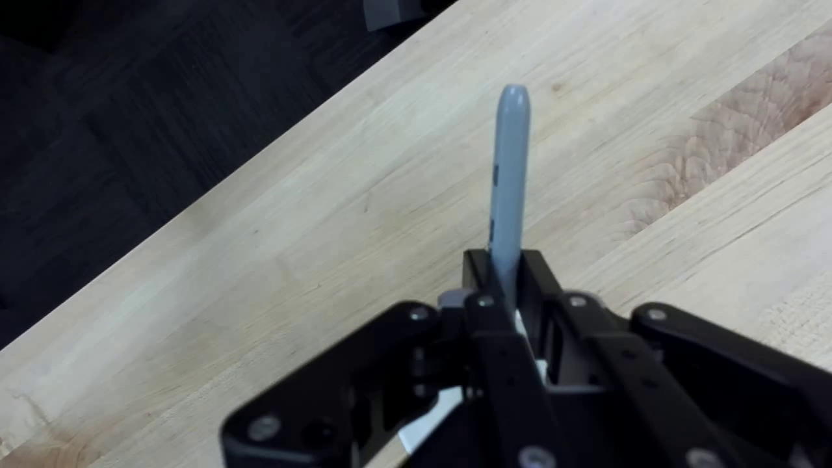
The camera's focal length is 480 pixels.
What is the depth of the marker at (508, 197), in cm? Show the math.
Real span ≈ 1.1 cm
Endpoints: (491, 196), (525, 198)
Apparent span = √((525 − 491)² + (198 − 196)²) = 34 px
Distance from the camera = focal length × real span / apparent span = 480 × 1.1 / 34 = 15.5 cm
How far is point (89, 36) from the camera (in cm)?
124.5
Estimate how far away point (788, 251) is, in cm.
29.9
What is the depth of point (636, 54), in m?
0.306
